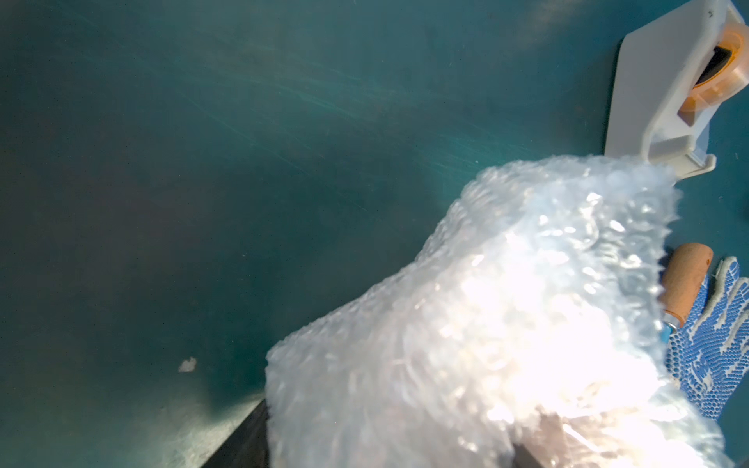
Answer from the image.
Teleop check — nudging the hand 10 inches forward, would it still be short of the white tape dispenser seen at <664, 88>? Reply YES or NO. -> NO
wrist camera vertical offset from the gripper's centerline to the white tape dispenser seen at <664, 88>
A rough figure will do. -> 4 inches up
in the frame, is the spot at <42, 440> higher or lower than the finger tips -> lower
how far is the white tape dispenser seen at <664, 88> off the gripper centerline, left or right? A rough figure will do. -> 8 inches right
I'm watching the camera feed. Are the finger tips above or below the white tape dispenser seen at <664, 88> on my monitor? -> below
